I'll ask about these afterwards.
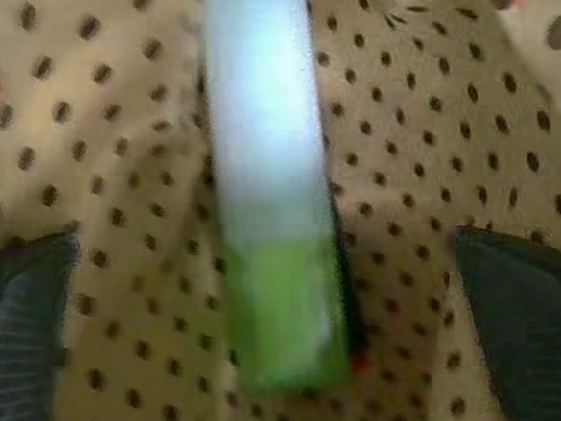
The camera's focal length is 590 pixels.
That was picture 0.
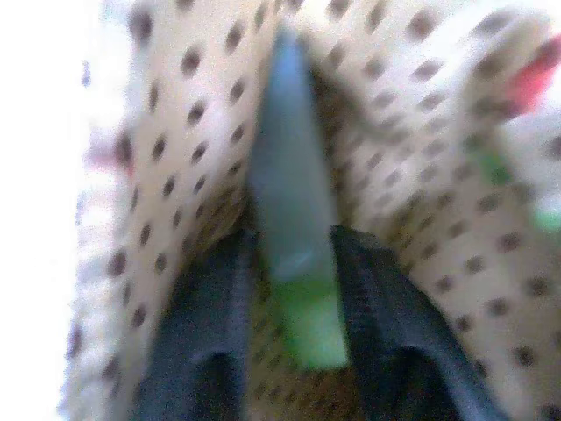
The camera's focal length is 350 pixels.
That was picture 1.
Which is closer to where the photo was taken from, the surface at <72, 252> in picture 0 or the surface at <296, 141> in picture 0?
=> surface at <72, 252> in picture 0
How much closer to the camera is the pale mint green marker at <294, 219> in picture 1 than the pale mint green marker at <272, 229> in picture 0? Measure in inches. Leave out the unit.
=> 1.3
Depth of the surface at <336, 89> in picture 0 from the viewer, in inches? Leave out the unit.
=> 6.0
